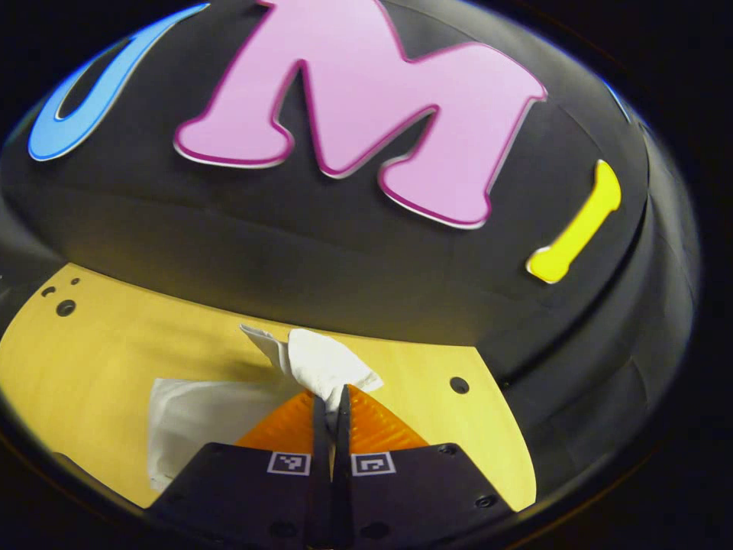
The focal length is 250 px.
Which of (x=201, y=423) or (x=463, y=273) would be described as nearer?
(x=201, y=423)

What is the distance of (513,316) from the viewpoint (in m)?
0.471

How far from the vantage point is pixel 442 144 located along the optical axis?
0.654 ft

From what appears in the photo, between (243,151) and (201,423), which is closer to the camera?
(243,151)

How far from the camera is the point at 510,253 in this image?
1.064ft

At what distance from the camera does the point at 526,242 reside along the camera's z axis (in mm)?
312

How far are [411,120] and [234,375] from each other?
16.94 inches

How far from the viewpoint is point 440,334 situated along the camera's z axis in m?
0.495

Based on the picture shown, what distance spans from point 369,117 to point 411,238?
16.1cm

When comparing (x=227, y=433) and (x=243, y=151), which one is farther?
(x=227, y=433)

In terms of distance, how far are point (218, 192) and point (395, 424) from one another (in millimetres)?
262

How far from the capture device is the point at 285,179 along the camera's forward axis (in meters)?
0.207

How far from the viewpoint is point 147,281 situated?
0.979 ft

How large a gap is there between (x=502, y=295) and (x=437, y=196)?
271mm

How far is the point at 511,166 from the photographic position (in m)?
0.219

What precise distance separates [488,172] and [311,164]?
0.616 ft

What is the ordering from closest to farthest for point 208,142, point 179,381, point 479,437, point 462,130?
point 208,142
point 462,130
point 179,381
point 479,437

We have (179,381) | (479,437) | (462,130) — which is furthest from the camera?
(479,437)

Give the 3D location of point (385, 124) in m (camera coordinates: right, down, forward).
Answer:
(0.022, -0.151, 0.178)

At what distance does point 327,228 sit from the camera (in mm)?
259

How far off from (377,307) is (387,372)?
15.6 cm

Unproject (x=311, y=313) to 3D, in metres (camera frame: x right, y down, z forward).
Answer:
(-0.089, 0.072, 0.388)

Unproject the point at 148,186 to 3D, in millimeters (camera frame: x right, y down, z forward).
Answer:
(-232, -115, 170)
